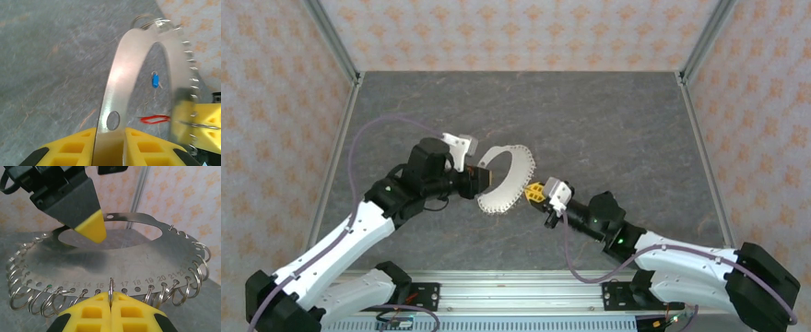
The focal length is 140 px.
- Fingertips to the blue tag seen at column 155, row 80: how far?
A) 0.247m
B) 0.380m
- B)
- What's the lateral misalignment of the red tag seen at column 155, row 119 relative to the jaws?
A) right 0.130m
B) left 0.130m
- A)
- how far is the red tag seen at column 155, row 119 in front of gripper along the direction its pointing
A) 0.683m
B) 1.156m
C) 0.239m
D) 0.404m
- C)
